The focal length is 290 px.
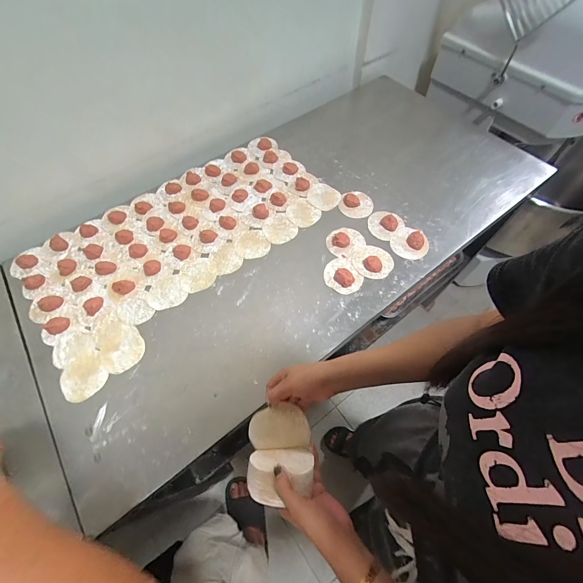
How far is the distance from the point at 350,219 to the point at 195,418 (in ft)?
1.686

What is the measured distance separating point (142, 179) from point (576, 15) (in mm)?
1128

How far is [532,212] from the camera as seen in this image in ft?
3.233

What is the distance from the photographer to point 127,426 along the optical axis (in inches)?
19.47

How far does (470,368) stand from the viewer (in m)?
0.234

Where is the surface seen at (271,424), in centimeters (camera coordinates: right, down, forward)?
(-3.0, 19.6, 44.2)

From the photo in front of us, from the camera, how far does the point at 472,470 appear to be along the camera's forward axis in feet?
0.643

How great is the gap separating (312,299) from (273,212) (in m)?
0.249

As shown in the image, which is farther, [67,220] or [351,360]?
[67,220]

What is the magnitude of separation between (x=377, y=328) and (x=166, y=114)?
0.855 m

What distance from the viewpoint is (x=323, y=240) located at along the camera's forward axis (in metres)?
0.659

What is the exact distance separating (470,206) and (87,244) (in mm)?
899

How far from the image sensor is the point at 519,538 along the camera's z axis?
0.161m

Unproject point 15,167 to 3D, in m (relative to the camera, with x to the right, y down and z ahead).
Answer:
(-0.609, -0.274, 0.642)

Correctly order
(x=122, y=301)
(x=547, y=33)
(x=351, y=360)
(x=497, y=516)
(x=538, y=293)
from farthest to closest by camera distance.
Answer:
(x=547, y=33), (x=122, y=301), (x=351, y=360), (x=538, y=293), (x=497, y=516)

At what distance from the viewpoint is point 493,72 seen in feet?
2.733

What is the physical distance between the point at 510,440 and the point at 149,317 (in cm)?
58.0

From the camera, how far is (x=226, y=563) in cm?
57.8

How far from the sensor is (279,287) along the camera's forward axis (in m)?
0.606

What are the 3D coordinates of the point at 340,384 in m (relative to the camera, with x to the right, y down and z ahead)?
(0.068, 0.128, 0.411)

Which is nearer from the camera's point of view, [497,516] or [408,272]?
[497,516]

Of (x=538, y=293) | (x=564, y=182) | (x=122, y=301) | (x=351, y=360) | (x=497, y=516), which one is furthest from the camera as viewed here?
(x=564, y=182)

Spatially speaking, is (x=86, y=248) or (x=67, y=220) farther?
(x=67, y=220)
